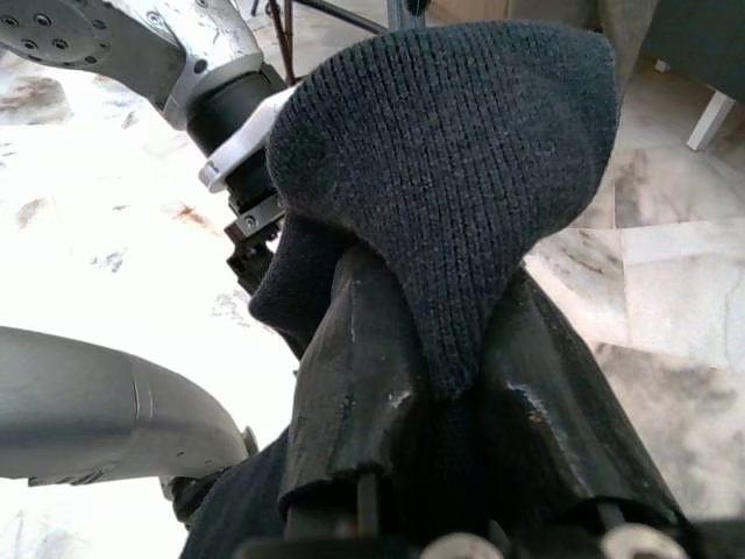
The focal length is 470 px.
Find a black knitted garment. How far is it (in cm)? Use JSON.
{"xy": [446, 146], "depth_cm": 6.3}
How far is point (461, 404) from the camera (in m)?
0.06
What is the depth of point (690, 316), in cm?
92.1
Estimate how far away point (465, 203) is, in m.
0.06
